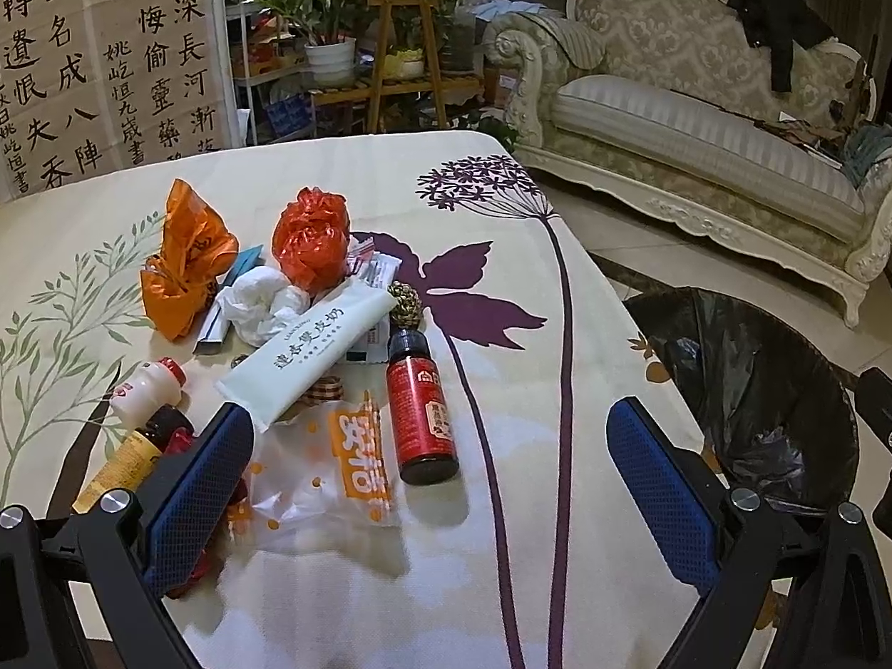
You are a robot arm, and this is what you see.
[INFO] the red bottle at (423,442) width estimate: 2.2 cm
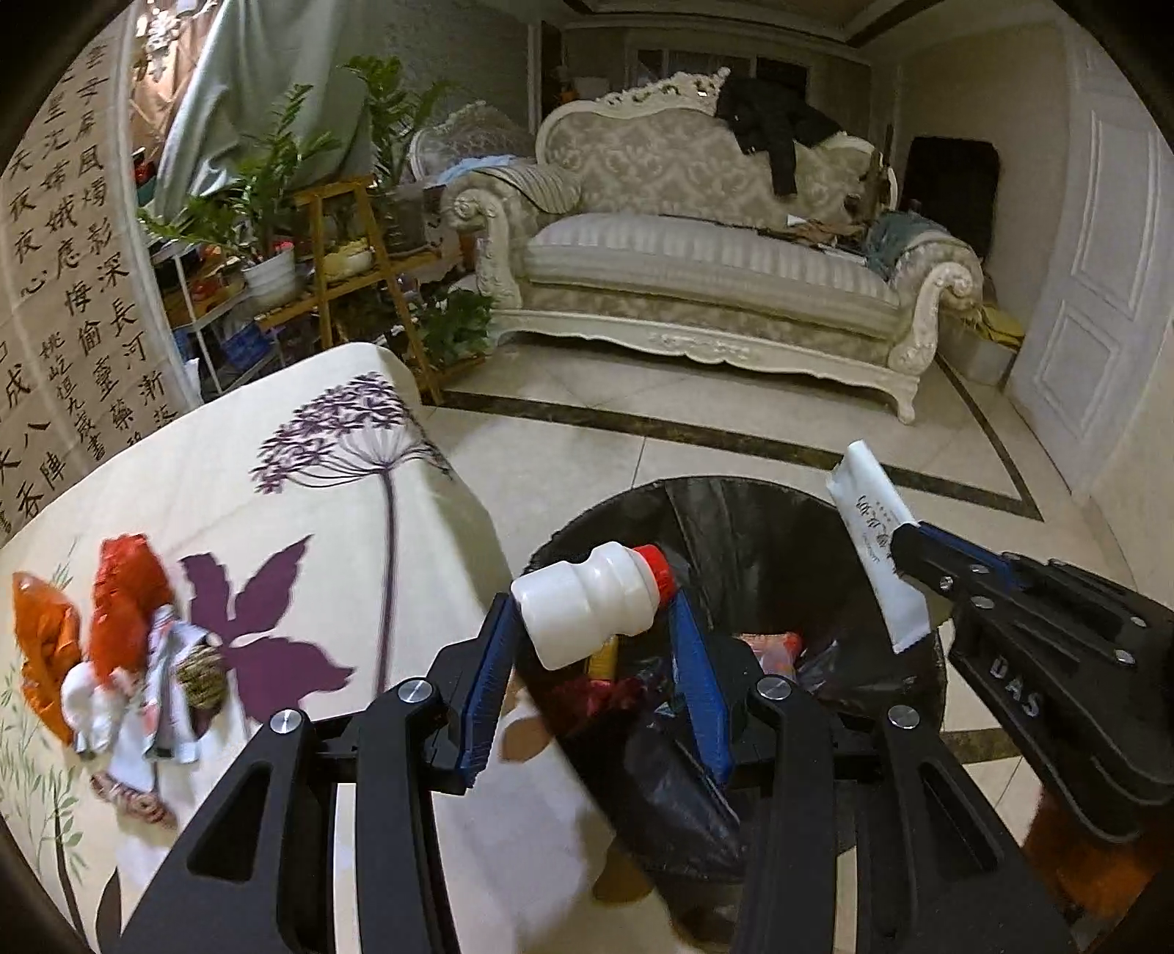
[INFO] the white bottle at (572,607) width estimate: 2.0 cm
